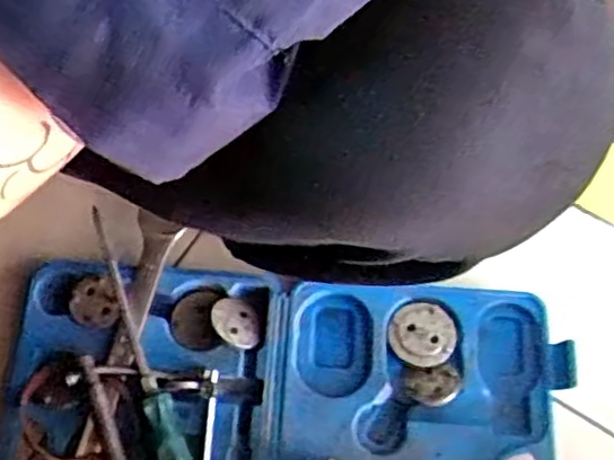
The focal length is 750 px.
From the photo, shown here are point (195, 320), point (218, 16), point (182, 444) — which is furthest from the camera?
point (195, 320)

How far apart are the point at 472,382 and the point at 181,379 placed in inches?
8.14

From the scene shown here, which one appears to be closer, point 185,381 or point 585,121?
point 585,121

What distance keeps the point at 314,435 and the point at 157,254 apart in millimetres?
178

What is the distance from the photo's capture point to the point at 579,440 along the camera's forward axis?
64.7 centimetres

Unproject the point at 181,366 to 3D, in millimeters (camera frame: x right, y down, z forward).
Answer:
(-91, 99, 544)

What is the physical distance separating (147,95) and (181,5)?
21 millimetres

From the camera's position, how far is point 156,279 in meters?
0.567

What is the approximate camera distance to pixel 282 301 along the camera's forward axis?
0.564m

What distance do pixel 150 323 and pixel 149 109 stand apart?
16.22 inches

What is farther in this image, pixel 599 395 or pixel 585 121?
pixel 599 395

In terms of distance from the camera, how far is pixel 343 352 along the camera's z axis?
560 mm

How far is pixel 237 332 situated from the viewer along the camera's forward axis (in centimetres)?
55.7

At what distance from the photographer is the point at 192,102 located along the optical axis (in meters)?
0.171

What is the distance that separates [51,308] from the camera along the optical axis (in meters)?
0.567

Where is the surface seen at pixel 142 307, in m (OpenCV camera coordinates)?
(-0.122, 0.057, 0.558)

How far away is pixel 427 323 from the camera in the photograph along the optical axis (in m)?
0.560

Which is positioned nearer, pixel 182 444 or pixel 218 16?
pixel 218 16

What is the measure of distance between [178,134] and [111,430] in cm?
39.7

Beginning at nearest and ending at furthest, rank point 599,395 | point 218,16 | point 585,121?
point 218,16, point 585,121, point 599,395

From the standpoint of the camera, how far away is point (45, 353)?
0.555 metres

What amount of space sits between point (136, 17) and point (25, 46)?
0.028 metres

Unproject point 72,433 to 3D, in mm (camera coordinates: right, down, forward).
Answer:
(-165, 144, 531)
